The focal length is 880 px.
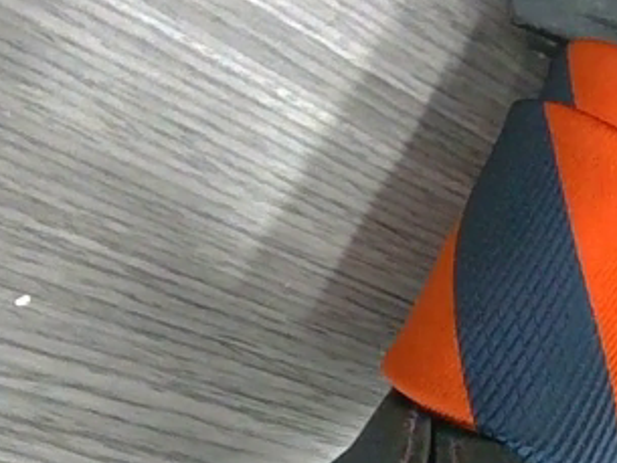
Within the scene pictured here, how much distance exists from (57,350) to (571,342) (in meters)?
0.07

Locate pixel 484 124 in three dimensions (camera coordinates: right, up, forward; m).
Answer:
(0.032, 0.019, 0.155)

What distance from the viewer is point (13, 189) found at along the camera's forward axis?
0.13m

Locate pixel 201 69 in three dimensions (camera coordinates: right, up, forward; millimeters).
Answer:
(-15, 24, 137)

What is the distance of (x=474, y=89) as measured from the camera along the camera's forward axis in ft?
0.50

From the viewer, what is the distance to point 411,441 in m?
0.11

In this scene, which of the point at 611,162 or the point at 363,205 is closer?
the point at 611,162

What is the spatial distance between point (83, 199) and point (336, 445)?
0.196ft

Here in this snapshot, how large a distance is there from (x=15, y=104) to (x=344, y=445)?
76 millimetres

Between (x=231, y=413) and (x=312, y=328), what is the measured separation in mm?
19

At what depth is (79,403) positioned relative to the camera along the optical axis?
137mm

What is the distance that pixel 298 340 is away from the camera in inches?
5.83

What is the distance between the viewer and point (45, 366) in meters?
0.14

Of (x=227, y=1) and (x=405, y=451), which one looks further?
(x=227, y=1)

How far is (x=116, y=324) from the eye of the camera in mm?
137

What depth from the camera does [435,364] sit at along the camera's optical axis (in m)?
0.12

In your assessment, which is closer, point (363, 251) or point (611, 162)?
point (611, 162)

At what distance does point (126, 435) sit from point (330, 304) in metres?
0.04

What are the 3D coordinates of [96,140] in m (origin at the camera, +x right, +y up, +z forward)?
(-0.030, 0.013, 0.133)

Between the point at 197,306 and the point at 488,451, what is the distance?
0.181 ft

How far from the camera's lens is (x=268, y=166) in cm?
14.2
